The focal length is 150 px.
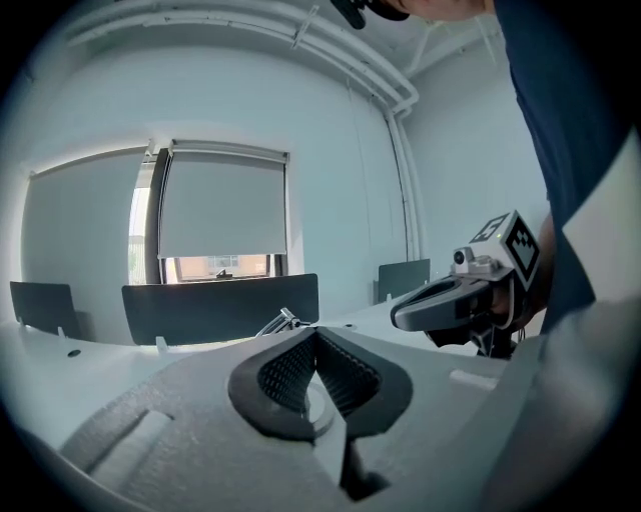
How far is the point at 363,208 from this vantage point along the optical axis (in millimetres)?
1009

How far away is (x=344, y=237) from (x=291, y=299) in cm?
48.4

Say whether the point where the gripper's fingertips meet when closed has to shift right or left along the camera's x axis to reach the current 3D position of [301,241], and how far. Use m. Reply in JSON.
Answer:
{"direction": "left", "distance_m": 0.095}

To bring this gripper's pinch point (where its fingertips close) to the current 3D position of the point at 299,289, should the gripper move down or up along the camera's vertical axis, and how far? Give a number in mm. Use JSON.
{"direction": "down", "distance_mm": 98}

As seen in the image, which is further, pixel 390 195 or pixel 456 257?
pixel 390 195

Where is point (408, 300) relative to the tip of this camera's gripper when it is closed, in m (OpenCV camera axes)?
(0.082, -0.007, 0.027)

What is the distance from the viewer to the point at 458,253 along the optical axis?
5.93 inches

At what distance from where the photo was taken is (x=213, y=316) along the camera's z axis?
0.478 metres

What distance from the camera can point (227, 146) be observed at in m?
0.703

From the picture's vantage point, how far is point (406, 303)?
5.25 inches

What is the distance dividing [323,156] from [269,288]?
0.845 m

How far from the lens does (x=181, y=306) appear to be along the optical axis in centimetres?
42.0

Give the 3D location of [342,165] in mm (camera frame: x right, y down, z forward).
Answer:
(157, -616, 940)

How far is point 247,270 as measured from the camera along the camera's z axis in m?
1.096

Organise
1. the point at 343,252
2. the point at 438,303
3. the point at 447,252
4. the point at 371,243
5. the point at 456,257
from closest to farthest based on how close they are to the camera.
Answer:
the point at 438,303 → the point at 456,257 → the point at 343,252 → the point at 371,243 → the point at 447,252

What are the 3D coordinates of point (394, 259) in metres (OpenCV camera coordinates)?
(0.620, 0.036, 1.174)

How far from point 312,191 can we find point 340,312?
2.350 ft

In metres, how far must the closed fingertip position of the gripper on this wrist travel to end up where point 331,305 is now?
0.754

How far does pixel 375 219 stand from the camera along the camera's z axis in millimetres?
1070

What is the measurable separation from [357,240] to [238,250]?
71.0cm

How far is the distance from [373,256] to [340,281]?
34.1 centimetres

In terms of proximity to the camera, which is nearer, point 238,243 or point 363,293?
point 238,243

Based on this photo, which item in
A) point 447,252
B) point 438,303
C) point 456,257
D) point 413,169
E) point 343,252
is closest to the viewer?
point 438,303

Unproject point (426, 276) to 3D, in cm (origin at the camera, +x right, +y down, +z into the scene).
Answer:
(98.6, 19.8, 121.8)

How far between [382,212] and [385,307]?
71.8 cm

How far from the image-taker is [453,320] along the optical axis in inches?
3.91

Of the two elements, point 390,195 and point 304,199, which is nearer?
point 304,199
